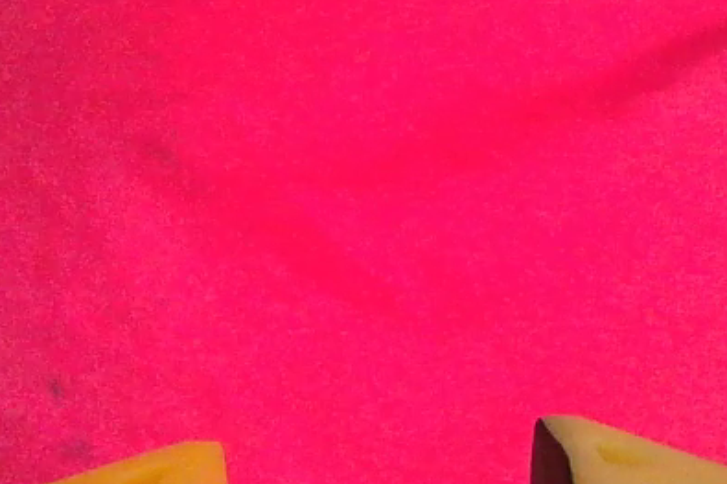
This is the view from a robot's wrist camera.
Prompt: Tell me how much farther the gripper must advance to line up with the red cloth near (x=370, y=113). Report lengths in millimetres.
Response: Roughly 139 millimetres ahead of the tips.

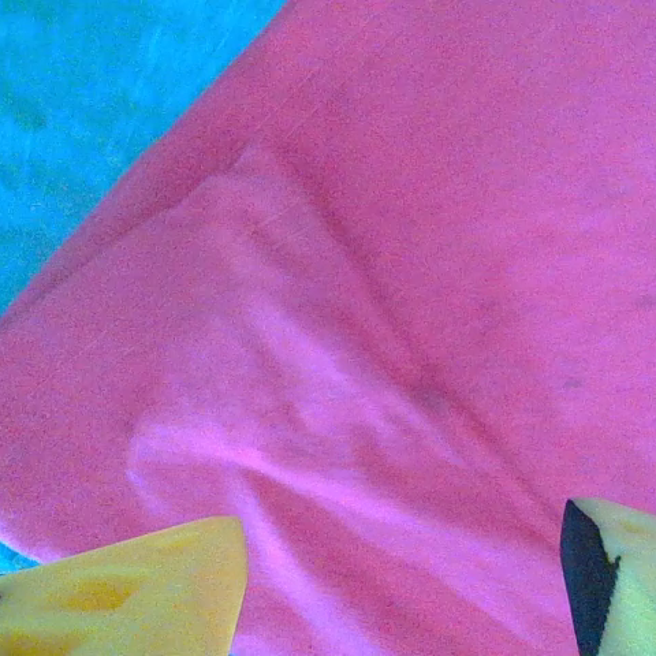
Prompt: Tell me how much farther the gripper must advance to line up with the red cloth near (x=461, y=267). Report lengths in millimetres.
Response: Roughly 79 millimetres ahead of the tips.

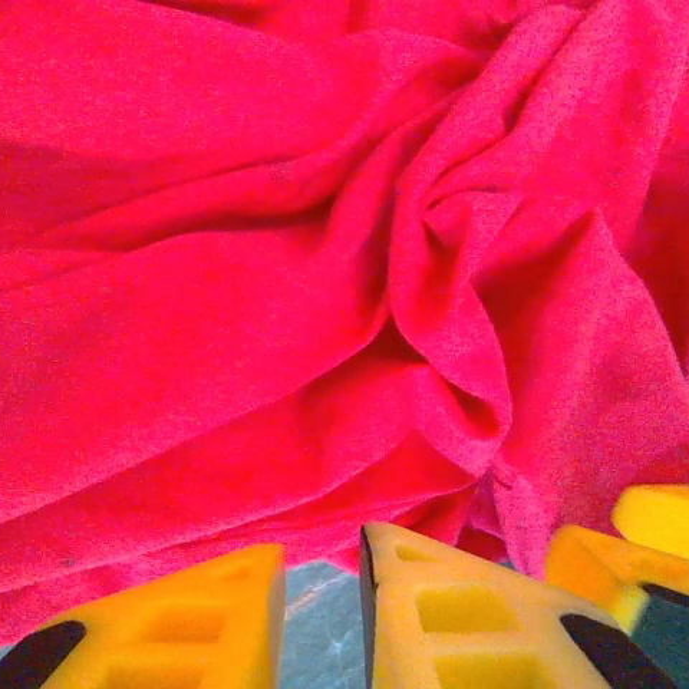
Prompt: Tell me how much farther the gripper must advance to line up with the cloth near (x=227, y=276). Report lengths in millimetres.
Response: Roughly 66 millimetres ahead of the tips.

